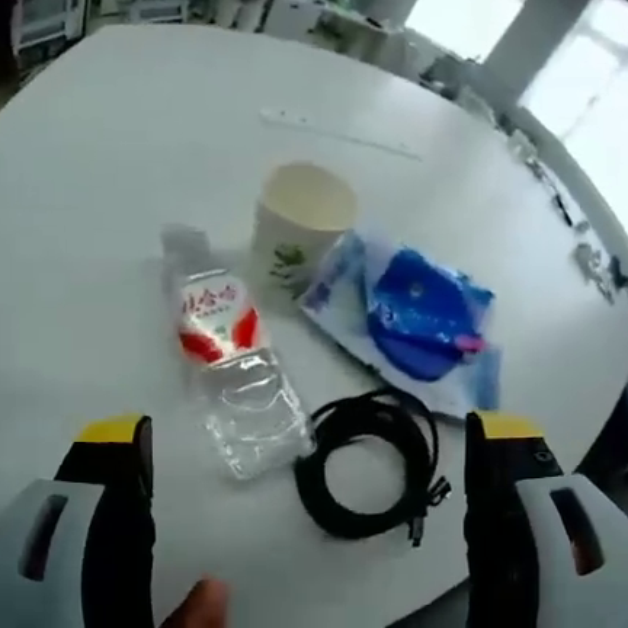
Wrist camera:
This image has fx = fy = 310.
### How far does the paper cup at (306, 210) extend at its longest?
I make the paper cup at (306, 210) about 103 millimeters.

